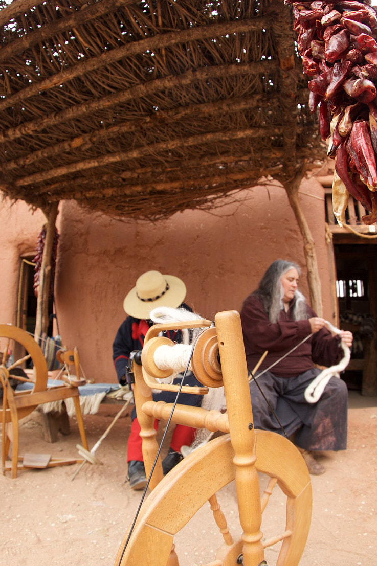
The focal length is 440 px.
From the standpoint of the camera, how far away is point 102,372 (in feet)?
15.8

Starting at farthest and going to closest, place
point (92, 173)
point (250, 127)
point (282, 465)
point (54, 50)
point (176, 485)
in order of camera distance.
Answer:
1. point (92, 173)
2. point (250, 127)
3. point (54, 50)
4. point (282, 465)
5. point (176, 485)

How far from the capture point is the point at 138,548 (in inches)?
45.4

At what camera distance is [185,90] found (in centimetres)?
300

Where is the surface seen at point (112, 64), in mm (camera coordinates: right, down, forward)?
(-470, -1343, 2780)

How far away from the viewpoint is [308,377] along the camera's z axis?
3343 millimetres

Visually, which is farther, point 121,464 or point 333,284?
point 333,284

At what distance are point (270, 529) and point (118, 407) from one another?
270cm

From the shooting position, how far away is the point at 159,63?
275 centimetres

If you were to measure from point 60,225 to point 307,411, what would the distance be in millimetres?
3630

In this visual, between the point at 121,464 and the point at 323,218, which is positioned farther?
the point at 323,218

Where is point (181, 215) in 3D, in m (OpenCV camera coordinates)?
(-0.07, -0.71, 4.76)

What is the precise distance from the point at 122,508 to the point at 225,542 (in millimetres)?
1502

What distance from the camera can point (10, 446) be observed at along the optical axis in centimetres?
398

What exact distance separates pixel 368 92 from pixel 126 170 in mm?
3043

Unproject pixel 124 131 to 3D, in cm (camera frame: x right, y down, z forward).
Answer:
(-49, -114, 338)

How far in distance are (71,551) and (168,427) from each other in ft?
5.10

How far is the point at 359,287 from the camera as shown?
10170 millimetres

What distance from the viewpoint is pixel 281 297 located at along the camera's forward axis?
3427 mm

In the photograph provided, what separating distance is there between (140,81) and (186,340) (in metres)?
2.02

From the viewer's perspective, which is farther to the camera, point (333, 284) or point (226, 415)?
point (333, 284)

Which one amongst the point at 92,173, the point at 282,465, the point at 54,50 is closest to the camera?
the point at 282,465

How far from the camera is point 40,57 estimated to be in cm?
272
